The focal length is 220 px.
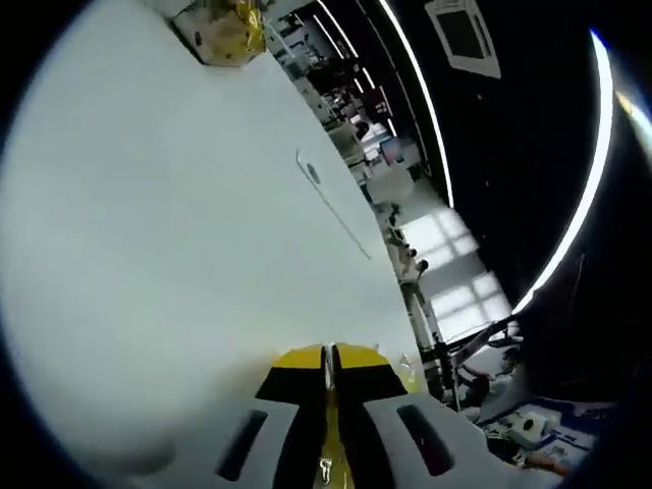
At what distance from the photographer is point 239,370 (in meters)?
0.091

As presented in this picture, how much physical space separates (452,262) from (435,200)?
1938 mm

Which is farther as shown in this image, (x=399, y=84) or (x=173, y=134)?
(x=399, y=84)

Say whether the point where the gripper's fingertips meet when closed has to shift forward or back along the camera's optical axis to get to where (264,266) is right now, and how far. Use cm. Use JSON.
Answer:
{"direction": "forward", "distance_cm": 2.7}

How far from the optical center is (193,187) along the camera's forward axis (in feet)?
0.362

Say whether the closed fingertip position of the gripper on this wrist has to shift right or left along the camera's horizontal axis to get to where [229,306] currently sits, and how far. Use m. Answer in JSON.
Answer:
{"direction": "left", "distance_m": 0.053}

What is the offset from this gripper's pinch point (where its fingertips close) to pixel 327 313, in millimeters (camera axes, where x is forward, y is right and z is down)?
(85, -1, 18)

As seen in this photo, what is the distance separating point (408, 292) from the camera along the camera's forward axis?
14.708 feet

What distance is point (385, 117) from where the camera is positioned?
2965 millimetres

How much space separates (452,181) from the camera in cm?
463.9

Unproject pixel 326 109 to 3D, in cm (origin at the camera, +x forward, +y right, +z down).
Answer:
(249.0, -5.7, -180.6)

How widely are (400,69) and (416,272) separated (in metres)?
4.778

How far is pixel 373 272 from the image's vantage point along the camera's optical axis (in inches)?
19.85

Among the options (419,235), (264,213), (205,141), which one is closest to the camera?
(205,141)

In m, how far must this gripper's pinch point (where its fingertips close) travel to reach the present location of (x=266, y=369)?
0.045

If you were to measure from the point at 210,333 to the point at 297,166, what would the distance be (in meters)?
0.281

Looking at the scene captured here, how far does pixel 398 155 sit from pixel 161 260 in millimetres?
3948

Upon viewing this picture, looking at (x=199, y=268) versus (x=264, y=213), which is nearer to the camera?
(x=199, y=268)

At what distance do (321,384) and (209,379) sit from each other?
0.053 metres

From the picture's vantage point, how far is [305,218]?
0.843 ft

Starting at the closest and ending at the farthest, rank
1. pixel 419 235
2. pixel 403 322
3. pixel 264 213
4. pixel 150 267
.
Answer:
pixel 150 267 → pixel 264 213 → pixel 403 322 → pixel 419 235

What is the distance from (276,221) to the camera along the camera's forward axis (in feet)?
0.631

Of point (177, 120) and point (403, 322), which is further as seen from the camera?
point (403, 322)

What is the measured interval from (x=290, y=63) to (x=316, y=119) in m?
2.259

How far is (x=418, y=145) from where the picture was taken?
5.693 metres

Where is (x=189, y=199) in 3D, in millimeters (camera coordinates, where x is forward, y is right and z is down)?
(106, -83, -27)

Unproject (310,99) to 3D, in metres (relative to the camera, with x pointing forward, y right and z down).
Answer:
(2.279, -0.260, -1.833)
